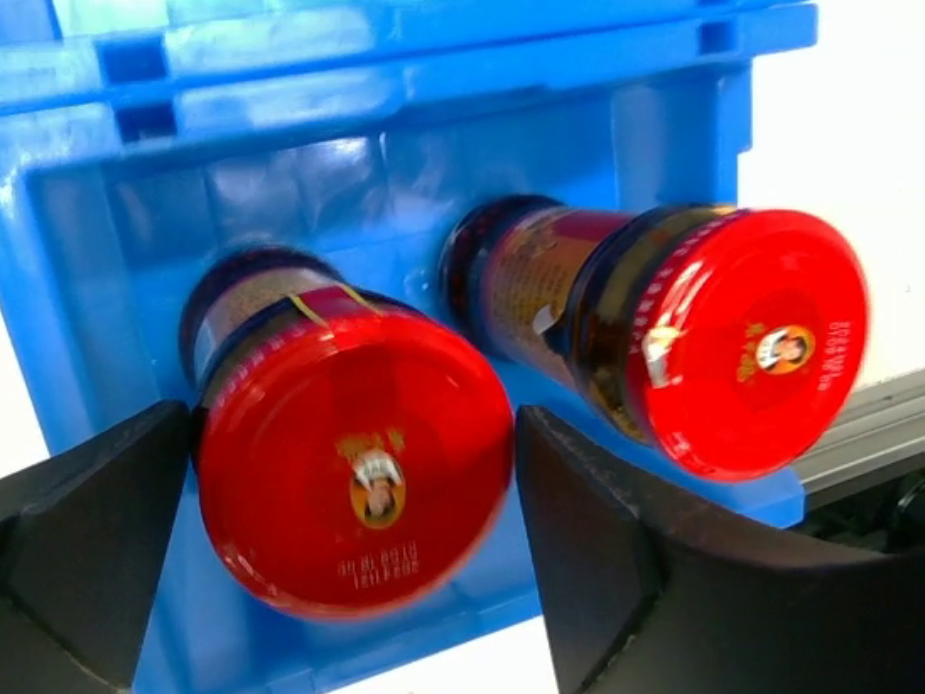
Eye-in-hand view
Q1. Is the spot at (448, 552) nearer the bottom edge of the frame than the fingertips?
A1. Yes.

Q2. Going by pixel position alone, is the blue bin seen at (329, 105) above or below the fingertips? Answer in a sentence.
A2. The blue bin seen at (329, 105) appears above the fingertips in the photo.

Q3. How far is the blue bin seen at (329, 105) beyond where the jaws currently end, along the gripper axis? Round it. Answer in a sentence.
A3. For the fingertips to be even with the blue bin seen at (329, 105), the arm must advance 4 cm.

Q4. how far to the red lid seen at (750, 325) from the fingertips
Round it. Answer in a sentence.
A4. The red lid seen at (750, 325) lies roughly 9 cm from the fingertips.

